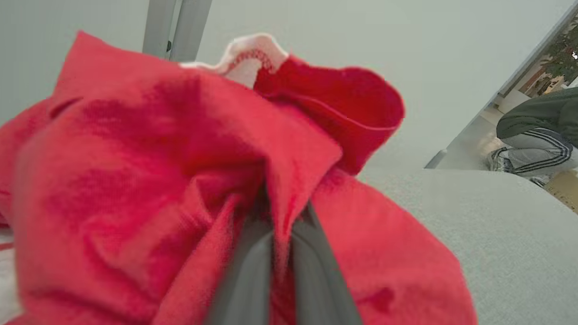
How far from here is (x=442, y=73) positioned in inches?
29.13

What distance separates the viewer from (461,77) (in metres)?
0.791

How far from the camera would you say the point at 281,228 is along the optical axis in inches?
3.18

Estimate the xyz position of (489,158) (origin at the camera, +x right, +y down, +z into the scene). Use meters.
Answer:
(1.306, -0.022, 1.941)

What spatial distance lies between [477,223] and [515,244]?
0.057 metres

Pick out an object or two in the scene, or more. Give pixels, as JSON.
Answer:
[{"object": "clothing", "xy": [130, 184]}]

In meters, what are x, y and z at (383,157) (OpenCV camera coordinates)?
(0.285, -0.015, 0.894)

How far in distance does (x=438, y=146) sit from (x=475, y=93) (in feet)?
0.678

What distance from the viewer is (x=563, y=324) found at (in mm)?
290

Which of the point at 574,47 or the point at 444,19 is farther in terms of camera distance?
the point at 574,47

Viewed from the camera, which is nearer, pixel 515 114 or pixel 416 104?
pixel 416 104

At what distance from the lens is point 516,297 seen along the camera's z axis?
11.46 inches

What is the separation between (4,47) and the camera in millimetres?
319

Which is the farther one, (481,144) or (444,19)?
(481,144)

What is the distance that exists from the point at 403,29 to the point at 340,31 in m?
0.152

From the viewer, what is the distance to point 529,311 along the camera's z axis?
0.282 m

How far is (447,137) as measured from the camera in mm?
991

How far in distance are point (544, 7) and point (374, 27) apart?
1.768 feet
